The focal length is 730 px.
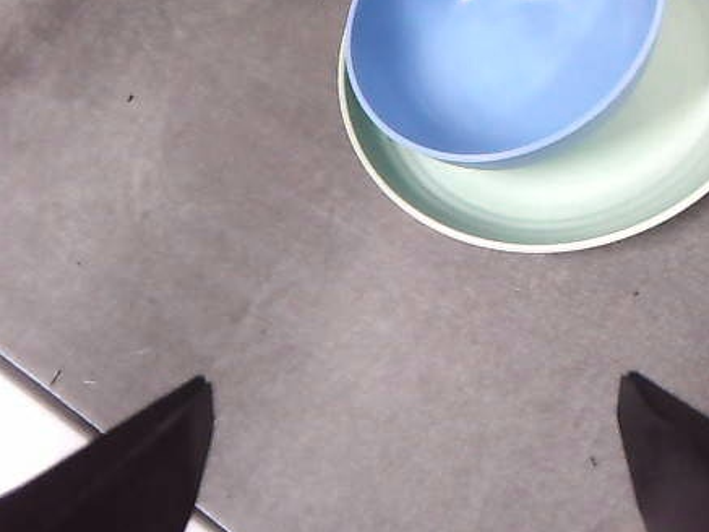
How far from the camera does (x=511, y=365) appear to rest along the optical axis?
317mm

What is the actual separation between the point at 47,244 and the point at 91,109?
82 mm

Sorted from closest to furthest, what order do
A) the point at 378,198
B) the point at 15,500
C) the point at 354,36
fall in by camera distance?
the point at 15,500 → the point at 354,36 → the point at 378,198

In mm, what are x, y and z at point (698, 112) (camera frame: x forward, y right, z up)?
(314, 154, 69)

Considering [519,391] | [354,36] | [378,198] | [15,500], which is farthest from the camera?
[378,198]

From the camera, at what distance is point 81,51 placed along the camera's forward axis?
1.480ft

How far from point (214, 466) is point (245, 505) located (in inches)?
0.93

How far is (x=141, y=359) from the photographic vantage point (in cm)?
37.9

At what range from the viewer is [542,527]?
0.296 meters

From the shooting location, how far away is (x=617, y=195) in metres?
0.316

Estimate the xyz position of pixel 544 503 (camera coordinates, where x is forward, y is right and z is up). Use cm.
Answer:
(29.8, 7.7, -9.6)

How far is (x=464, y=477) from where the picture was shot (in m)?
0.311

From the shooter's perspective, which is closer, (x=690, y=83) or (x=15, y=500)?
(x=15, y=500)

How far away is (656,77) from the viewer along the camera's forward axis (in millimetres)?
328

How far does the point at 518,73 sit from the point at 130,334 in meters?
0.234

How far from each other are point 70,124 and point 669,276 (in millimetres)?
339

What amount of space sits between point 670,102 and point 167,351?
0.882 ft

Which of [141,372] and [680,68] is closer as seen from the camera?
[680,68]

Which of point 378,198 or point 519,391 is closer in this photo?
point 519,391

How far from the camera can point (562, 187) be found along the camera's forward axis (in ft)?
1.075

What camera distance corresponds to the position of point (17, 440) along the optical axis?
1.271 feet

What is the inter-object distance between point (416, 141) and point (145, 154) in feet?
0.558

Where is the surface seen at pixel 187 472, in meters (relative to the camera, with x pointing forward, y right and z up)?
(0.115, -0.025, -0.031)
